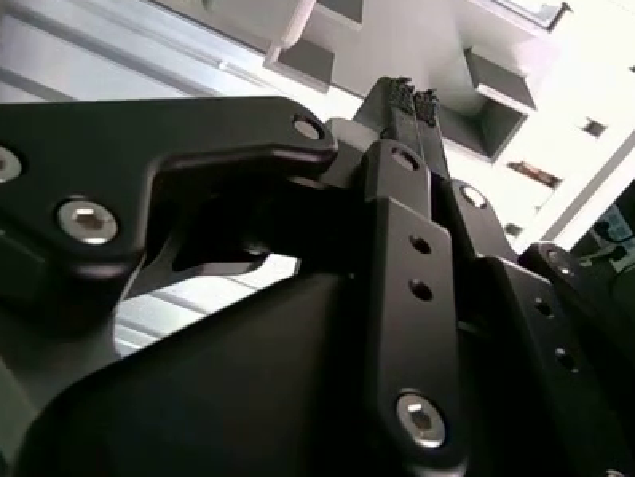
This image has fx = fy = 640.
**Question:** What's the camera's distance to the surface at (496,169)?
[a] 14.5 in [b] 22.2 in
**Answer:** [a] 14.5 in

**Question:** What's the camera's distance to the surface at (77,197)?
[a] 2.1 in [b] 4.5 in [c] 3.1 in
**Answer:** [c] 3.1 in

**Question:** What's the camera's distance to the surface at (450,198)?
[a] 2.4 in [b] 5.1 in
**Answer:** [b] 5.1 in

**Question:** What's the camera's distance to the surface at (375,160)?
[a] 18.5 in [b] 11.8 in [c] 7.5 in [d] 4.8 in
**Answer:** [d] 4.8 in

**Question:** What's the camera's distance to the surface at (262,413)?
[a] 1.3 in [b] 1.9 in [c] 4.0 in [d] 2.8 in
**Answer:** [d] 2.8 in

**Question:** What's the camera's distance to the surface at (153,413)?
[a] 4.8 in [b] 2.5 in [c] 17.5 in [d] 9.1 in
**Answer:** [b] 2.5 in

